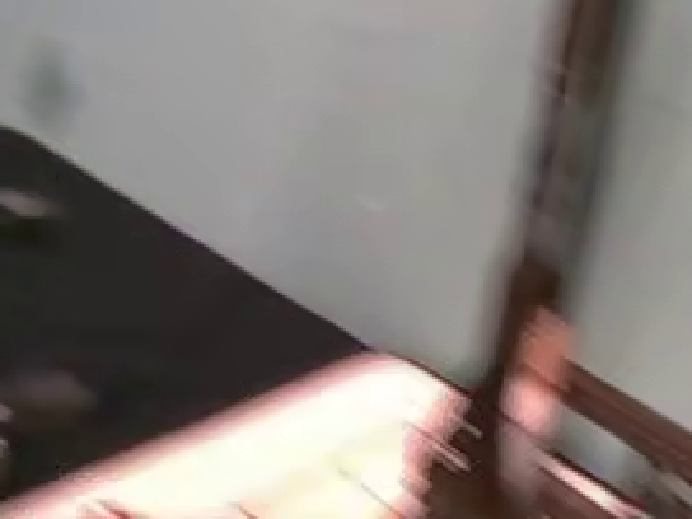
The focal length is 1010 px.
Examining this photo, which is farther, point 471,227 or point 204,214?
point 204,214

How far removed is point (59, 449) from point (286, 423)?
10.3cm

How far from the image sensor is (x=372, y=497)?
441 millimetres

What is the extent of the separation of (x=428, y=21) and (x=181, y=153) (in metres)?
0.240

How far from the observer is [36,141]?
801 millimetres

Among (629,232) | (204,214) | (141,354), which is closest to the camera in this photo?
(629,232)

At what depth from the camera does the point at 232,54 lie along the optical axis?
0.607 metres

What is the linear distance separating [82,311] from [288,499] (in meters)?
0.191

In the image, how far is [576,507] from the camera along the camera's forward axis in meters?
0.356

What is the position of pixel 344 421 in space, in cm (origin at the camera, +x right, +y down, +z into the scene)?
(0.0, 7.8, 49.0)

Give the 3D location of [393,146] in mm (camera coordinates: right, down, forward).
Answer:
(25, -60, 527)

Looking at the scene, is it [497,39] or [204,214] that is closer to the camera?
[497,39]

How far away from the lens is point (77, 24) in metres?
0.727

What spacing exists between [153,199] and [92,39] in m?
0.123

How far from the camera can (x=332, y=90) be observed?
55.0 cm

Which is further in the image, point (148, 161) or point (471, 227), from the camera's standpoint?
point (148, 161)

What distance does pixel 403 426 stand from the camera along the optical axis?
48.9 cm

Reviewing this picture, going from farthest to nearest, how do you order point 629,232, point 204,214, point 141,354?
point 204,214 > point 141,354 > point 629,232

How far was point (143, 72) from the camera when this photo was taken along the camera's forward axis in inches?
26.77

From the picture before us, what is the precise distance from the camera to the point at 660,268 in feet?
1.394

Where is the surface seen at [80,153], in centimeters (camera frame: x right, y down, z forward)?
(-20.1, -8.0, 76.8)

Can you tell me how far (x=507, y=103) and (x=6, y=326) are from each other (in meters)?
0.288

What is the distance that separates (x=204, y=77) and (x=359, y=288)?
0.568 feet
